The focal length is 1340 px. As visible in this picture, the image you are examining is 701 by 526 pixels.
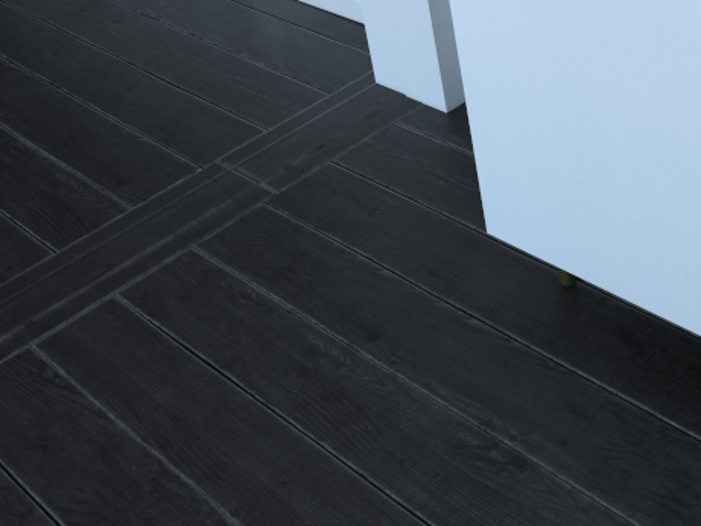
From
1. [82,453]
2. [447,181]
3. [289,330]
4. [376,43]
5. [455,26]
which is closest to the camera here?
[455,26]

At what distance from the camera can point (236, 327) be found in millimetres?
2312

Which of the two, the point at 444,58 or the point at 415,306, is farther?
the point at 444,58

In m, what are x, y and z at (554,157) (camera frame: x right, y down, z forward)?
(0.30, -0.15, 1.94)

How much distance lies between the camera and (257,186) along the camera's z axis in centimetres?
265

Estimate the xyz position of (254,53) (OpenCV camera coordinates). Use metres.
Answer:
(-0.23, -0.49, 3.13)

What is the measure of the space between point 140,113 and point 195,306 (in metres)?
0.76

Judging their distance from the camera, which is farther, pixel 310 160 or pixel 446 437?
pixel 310 160

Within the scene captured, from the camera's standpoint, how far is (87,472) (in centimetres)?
210

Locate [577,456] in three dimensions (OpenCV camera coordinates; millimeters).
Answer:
(317, 266, 1935)

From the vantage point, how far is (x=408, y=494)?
1.94 metres

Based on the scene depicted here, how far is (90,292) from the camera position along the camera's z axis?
2.47 metres

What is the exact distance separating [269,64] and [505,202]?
112cm

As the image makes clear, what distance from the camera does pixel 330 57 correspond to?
9.99ft

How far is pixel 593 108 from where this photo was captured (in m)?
1.82

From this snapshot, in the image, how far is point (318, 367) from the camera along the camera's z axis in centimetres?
219

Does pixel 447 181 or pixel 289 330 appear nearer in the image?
pixel 289 330

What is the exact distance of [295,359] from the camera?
2.22m

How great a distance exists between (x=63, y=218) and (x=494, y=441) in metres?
1.11

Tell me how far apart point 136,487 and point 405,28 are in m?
1.11

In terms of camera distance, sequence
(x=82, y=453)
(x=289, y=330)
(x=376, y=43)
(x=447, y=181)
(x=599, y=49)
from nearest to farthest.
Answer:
1. (x=599, y=49)
2. (x=82, y=453)
3. (x=289, y=330)
4. (x=447, y=181)
5. (x=376, y=43)

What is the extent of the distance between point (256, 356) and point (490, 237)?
18.4 inches

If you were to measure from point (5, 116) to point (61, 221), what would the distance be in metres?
0.53
